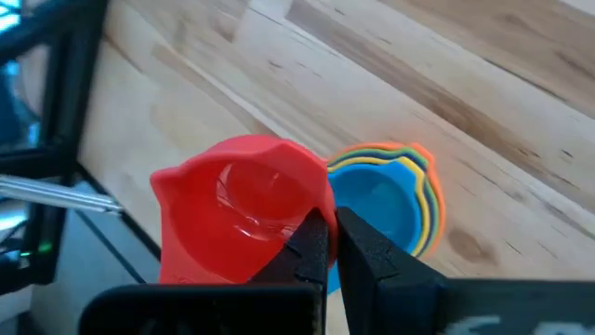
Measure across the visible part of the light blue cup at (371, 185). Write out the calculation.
True size ≈ 5.3 cm
Edge pixels: (343, 167), (420, 218)
Apparent size = √((420 - 343)² + (218 - 167)²) = 92 px
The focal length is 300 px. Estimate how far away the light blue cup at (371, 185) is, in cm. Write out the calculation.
Distance = focal length · true size / apparent size = 300 · 5.3 / 92 = 17.3 cm
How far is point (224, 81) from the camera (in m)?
0.29
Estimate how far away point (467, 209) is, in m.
0.22
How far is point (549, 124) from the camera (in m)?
0.19
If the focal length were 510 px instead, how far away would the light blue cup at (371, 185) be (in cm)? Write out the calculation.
Distance = focal length · true size / apparent size = 510 · 5.3 / 92 = 29.4 cm
